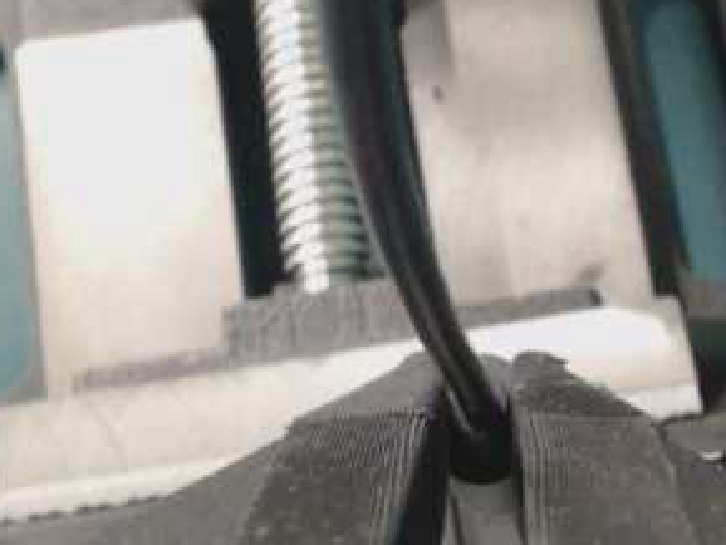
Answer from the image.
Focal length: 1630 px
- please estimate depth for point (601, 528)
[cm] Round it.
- Roughly 11 centimetres
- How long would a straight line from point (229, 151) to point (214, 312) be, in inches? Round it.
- Roughly 1 inch
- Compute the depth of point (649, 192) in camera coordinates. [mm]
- Roughly 278 millimetres
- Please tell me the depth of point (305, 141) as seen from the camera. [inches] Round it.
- Roughly 10 inches
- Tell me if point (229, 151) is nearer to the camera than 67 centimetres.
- Yes
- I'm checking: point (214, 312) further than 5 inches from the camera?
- Yes
